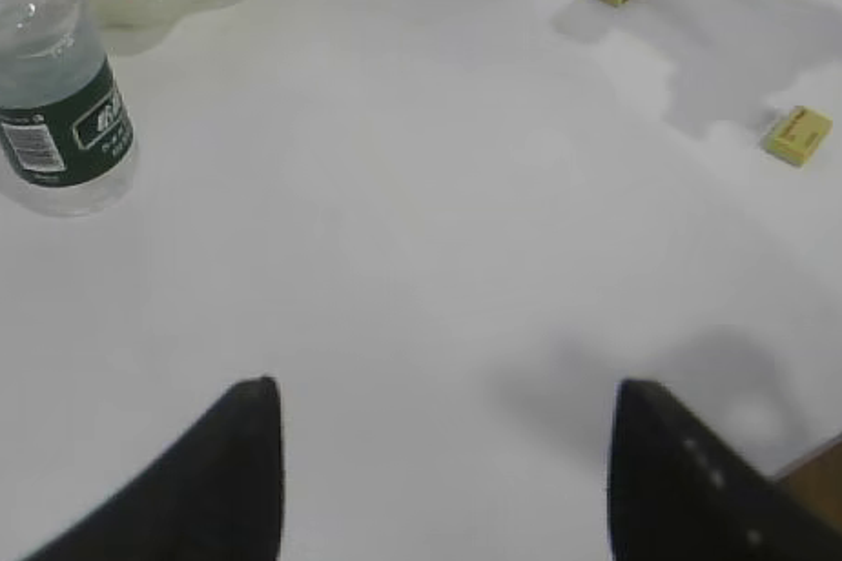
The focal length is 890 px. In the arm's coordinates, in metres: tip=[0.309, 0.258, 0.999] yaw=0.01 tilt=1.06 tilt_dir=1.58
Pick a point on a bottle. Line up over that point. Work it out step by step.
Bottle: at (20, 31)
Going straight down, the gripper lands: below the image
Gap right in the image ≈ -0.174 m
Gap up in the image ≈ 0.245 m
Image right, in the arm's axes = (cos(yaw), sin(yaw)) = (cos(0.01), sin(0.01)) = (1.000, 0.010)
Image up, in the arm's axes = (-sin(yaw), cos(yaw)) = (-0.010, 1.000)
Move = gap right × image right + gap up × image up = -0.174 × (1.000, 0.010) + 0.245 × (-0.010, 1.000) = (-0.176, 0.243) m
Goal = tip + move = (0.309, 0.258) + (-0.176, 0.243) = (0.133, 0.501) m
Distance to move = √((-0.176)² + 0.243²) = 0.300 m
Lined up before the move (within 0.02 m)? 0.300 ≥ 0.02, so no
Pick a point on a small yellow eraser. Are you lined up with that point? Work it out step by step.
Small yellow eraser: at (802, 128)
Going straight down, the gripper lands: below the image
Gap right in the image ≈ 0.194 m
Gap up in the image ≈ 0.289 m
Image right, in the arm's axes = (cos(yaw), sin(yaw)) = (cos(0.01), sin(0.01)) = (1.000, 0.010)
Image up, in the arm's axes = (-sin(yaw), cos(yaw)) = (-0.010, 1.000)
Move = gap right × image right + gap up × image up = 0.194 × (1.000, 0.010) + 0.289 × (-0.010, 1.000) = (0.191, 0.291) m
Goal = tip + move = (0.309, 0.258) + (0.191, 0.291) = (0.500, 0.549) m
Distance to move = √(0.191² + 0.291²) = 0.348 m
Lined up (within 0.02 m)? 0.348 ≥ 0.02, so no
